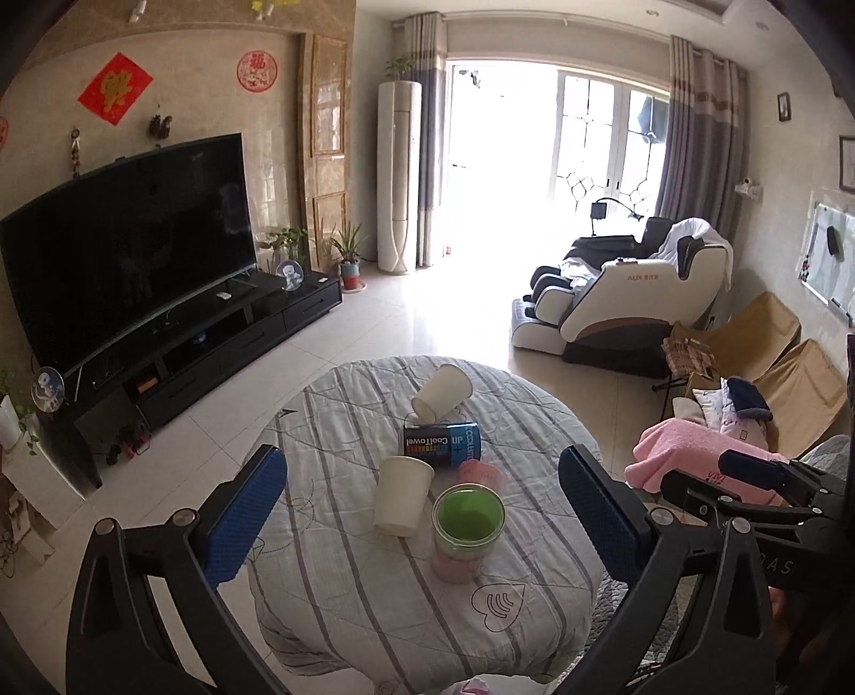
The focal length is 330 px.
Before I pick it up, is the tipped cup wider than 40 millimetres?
yes
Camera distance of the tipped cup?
520 millimetres
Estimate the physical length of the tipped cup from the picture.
108 millimetres
